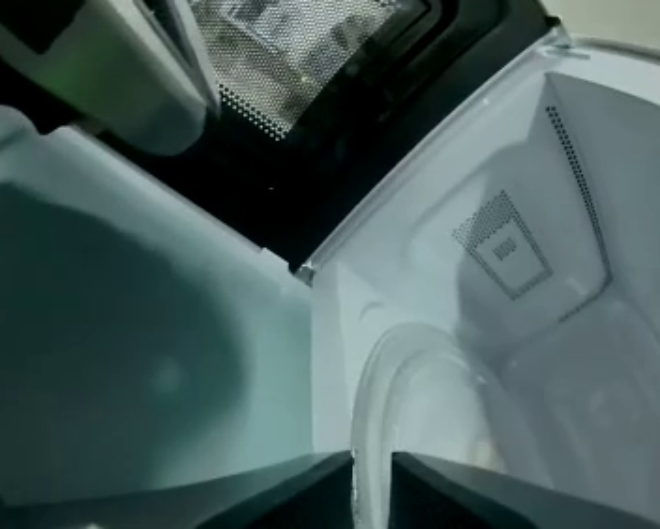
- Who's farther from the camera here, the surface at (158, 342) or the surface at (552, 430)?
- the surface at (552, 430)
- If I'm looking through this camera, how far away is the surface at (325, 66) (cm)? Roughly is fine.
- 16 centimeters
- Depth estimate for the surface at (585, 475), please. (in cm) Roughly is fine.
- 16 centimeters
